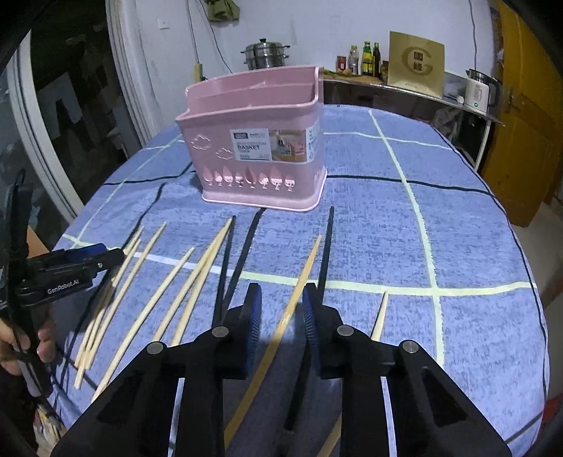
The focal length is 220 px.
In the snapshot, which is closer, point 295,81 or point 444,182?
point 295,81

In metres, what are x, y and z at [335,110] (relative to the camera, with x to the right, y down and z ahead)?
(0.130, -0.294, 0.434)

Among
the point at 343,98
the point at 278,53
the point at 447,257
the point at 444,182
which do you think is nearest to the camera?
the point at 447,257

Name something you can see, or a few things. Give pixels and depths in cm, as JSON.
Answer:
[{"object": "pink utensil basket", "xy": [260, 148], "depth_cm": 18.5}]

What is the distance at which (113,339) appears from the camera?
0.140 meters

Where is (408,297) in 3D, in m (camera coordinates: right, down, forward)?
(0.100, 0.048, 0.142)

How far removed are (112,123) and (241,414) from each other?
3.452 m

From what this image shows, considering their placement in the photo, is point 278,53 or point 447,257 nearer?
point 447,257

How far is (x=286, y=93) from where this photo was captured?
0.586 ft

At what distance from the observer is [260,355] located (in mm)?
131

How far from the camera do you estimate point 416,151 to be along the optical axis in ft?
0.976

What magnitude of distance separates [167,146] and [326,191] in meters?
0.405

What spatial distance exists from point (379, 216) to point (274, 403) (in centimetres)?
19.0

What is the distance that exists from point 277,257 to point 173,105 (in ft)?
4.108

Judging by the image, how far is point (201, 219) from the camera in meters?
0.230

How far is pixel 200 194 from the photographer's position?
0.879 ft

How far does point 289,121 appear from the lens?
0.517 feet

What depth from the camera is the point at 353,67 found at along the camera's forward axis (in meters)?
1.029
